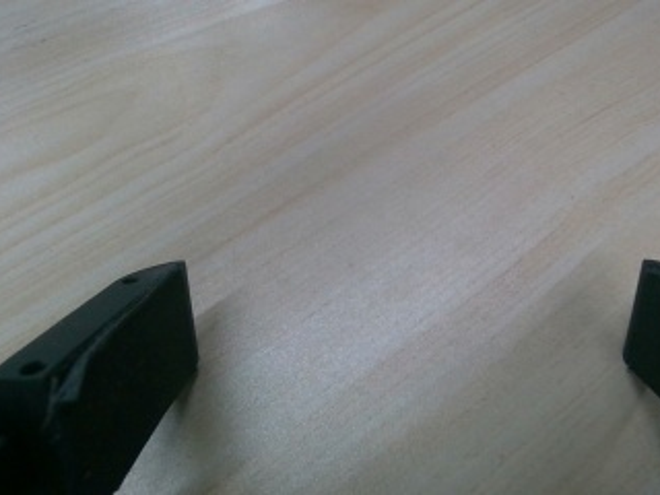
Question: Looking at this photo, what's the depth of the point at (221, 328)?
A: 4 in
B: 3 in
C: 2 in
D: 6 in
Answer: A

Question: Which object has the greater depth, the point at (366, 265) or the point at (217, 97)?
A: the point at (217, 97)
B: the point at (366, 265)
Answer: A

Question: Checking: how far is the point at (450, 42) from my camera right now?
A: 12 in
B: 6 in
Answer: B

Question: Is the point at (454, 114) at a shallower depth than the point at (343, 465)?
A: Yes
B: No
Answer: B

Question: The point at (143, 184) — depth?
A: 3 in
B: 5 in
Answer: B

